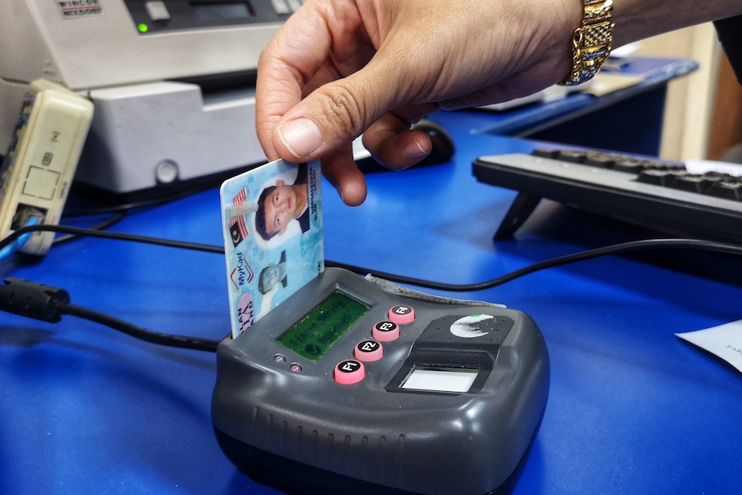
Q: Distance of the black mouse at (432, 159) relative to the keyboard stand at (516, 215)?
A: 6.5 in.
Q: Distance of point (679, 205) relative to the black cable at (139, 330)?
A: 10.4 in.
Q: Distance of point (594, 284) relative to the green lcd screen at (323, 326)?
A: 6.5 in.
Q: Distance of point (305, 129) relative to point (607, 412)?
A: 6.6 in.
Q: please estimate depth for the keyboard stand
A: 20.9 in.
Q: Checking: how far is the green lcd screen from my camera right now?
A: 14.5 in.
